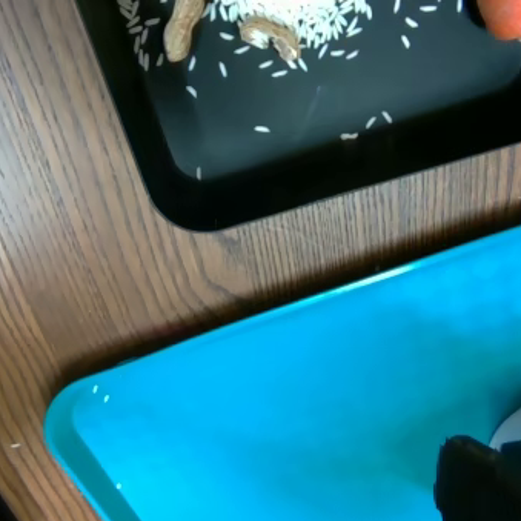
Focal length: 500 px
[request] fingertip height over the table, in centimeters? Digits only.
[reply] 17
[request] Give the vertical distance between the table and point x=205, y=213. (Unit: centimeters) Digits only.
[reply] 2
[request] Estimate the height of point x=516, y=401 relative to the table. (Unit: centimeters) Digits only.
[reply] 0
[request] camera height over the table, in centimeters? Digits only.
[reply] 24
